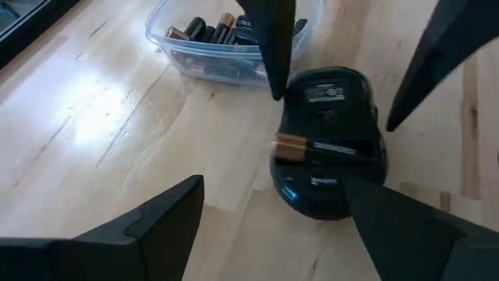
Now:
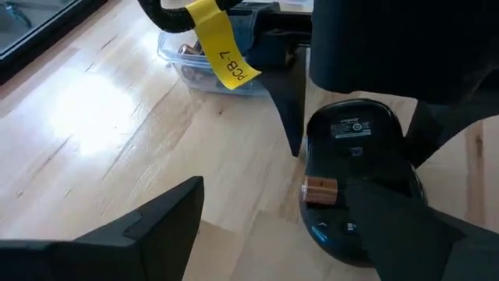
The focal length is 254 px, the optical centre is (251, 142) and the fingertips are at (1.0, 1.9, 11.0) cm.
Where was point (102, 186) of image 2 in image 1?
[97, 173]
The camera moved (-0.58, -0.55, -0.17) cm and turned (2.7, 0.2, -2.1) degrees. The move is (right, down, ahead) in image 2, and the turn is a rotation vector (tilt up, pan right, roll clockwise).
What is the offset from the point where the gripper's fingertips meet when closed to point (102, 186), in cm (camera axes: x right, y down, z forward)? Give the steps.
In image 1: (97, 173)
Lens distortion: small
Without the rotation = (97, 173) rotated by (-2.7, -0.2, 2.1) degrees = (94, 180)
Disparity in x = 94 − 102 = -8 px, too small to triangulate
Depth by eye ≈ 20.2 cm
Right of the camera ≈ -12.0 cm
Down from the camera ≈ 3.5 cm
Offset = (right, down, depth) − fingertips = (-12.0, 3.5, 20.2) − (1.0, 1.9, 11.0) = (-13.0, 1.6, 9.2) cm
Would the fingertips close on that exact spot? no
